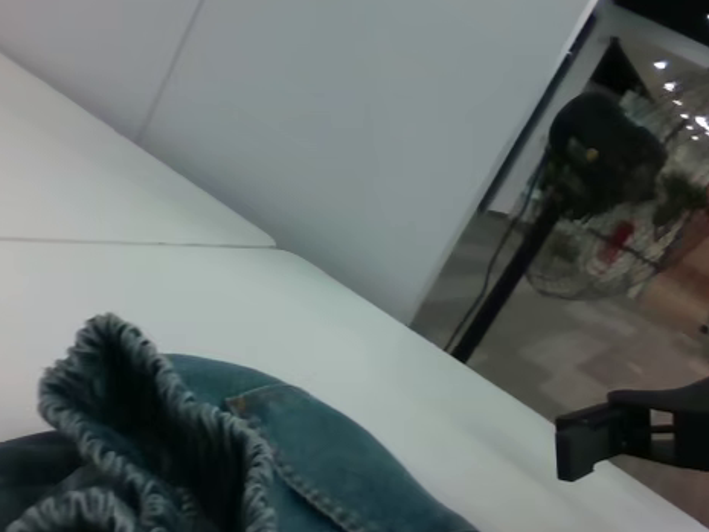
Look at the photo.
Measure how far pixel x=571, y=41 and pixel x=421, y=269 are from each other. In mm, please.
Close to 257 mm.
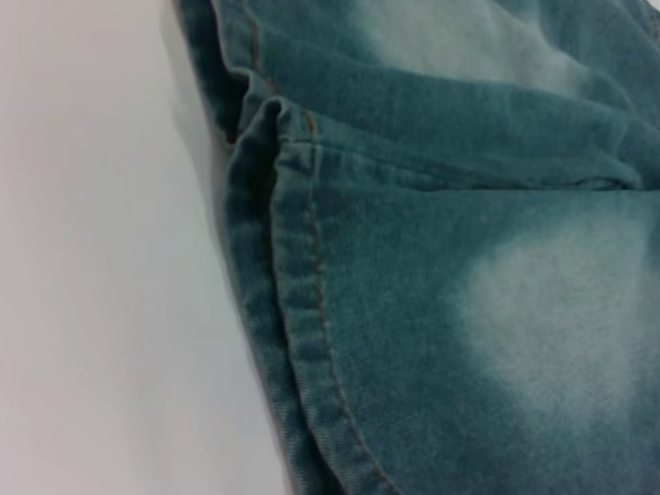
Measure how far pixel x=549, y=477 and the stitched hem at x=302, y=319 are from each other. In mm, please.
Close to 133 mm.
